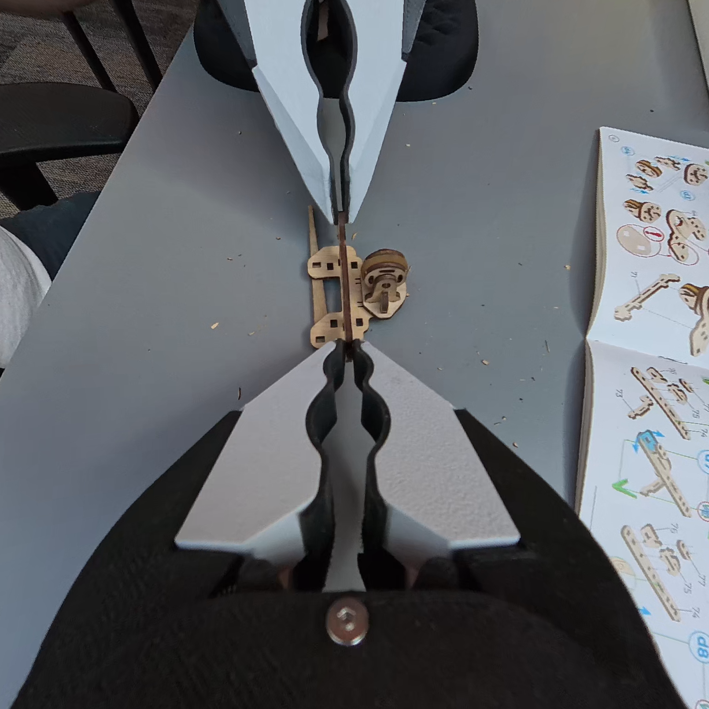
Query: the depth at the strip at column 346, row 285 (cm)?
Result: I'd estimate 16.8 centimetres.
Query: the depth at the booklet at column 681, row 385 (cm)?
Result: I'd estimate 16.1 centimetres.
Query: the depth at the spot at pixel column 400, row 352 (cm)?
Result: I'd estimate 17.1 centimetres.
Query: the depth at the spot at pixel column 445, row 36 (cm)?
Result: I'd estimate 23.1 centimetres.
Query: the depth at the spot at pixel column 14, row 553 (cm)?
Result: I'd estimate 13.4 centimetres.
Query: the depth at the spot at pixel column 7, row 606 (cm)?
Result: I'd estimate 12.7 centimetres.
